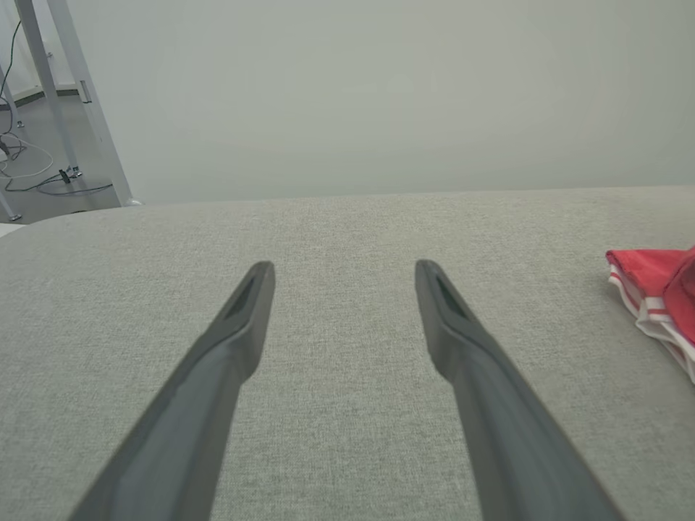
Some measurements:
- more distant of point column 32, row 142 / point column 153, row 333: point column 32, row 142
- point column 71, row 226 observed depth (centimeters): 36.9
- direct distance point column 476, row 274–point column 153, row 333 (centimeters): 24.1
- depth reading for point column 667, row 187 (centimeters): 46.1
- point column 415, row 226 ↔ point column 104, row 74 distance (centimeters): 54.7
